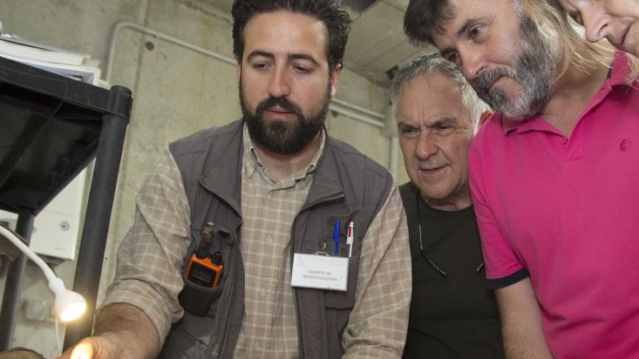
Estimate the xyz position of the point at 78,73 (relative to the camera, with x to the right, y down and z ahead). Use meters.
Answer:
(-0.44, -0.19, 1.50)

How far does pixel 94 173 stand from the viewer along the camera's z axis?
149 centimetres

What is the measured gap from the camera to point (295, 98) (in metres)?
1.98

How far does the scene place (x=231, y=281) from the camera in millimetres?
1778

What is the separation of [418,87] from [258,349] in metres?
0.97

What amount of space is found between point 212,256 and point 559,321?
771 millimetres

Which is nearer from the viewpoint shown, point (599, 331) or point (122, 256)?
point (599, 331)

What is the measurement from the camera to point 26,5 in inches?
168

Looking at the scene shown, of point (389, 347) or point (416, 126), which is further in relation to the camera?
point (416, 126)

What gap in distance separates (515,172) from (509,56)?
0.32 meters

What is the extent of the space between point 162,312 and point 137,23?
10.7 ft

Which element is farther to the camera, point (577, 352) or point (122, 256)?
point (122, 256)

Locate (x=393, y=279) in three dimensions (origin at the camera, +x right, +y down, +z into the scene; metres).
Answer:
(0.18, 0.25, 1.90)

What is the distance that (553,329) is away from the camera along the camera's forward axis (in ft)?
4.97

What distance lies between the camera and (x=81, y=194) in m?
3.94

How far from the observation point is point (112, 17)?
14.9 ft

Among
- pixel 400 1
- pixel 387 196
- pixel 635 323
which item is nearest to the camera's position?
pixel 635 323

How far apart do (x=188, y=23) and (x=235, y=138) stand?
3001mm

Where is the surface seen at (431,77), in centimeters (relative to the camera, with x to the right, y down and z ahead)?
(34, -30, 231)

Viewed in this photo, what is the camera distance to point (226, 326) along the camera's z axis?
1.74m

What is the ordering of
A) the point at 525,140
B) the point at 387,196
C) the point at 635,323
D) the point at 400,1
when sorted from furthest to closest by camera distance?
the point at 400,1, the point at 387,196, the point at 525,140, the point at 635,323

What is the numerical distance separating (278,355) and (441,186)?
2.43 ft

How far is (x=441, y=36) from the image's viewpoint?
192 centimetres
